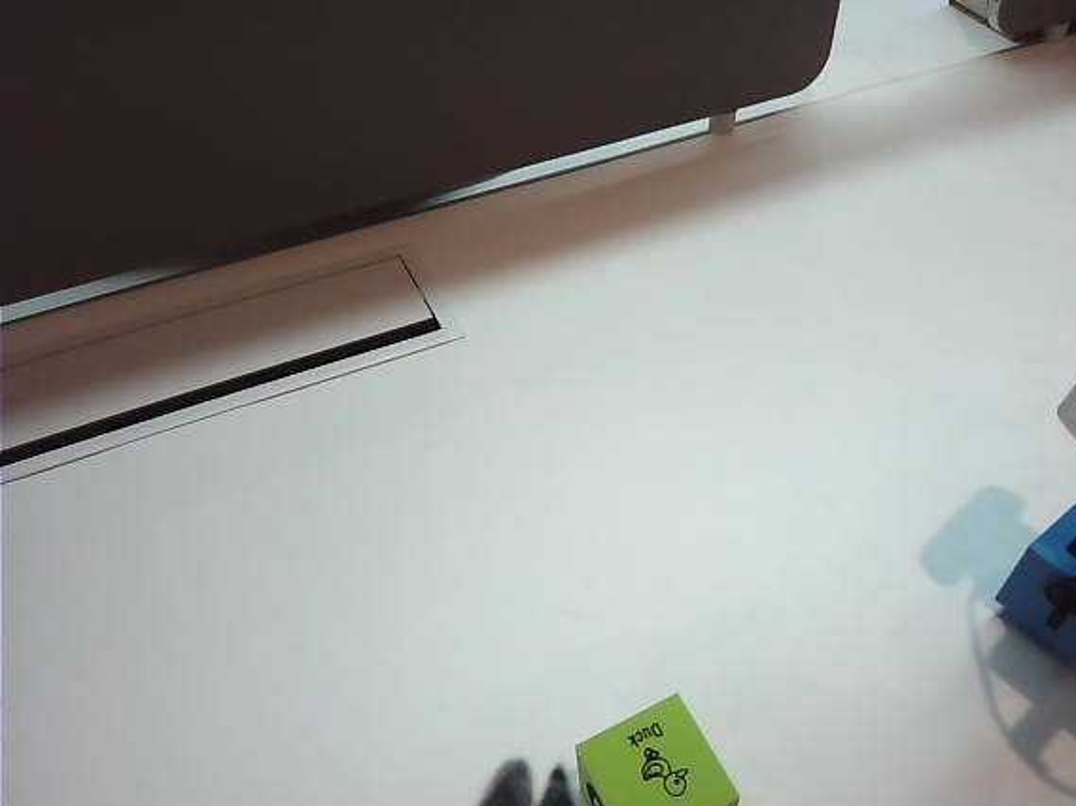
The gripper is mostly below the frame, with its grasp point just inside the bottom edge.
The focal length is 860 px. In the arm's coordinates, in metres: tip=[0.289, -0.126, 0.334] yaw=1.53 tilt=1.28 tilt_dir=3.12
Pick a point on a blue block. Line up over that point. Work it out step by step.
Blue block: pixel (1063, 574)
Going straight down, the gripper lands: below the image
Error right in the image ≈ 0.209 m
Error up in the image ≈ 0.213 m
Image right, in the arm's axes = (cos(yaw), sin(yaw)) = (cos(1.53), sin(1.53)) = (0.041, 0.999)
Image up, in the arm's axes = (-sin(yaw), cos(yaw)) = (-0.999, 0.041)
Move = error right × image right + error up × image up = 0.209 × (0.041, 0.999) + 0.213 × (-0.999, 0.041) = (-0.204, 0.218) m
New position = tip + move = (0.289, -0.126) + (-0.204, 0.218) = (0.085, 0.092) m
Length of the move = √((-0.204)² + 0.218²) = 0.299 m
Already lined up (within 0.02 m)? 0.299 ≥ 0.02, so no
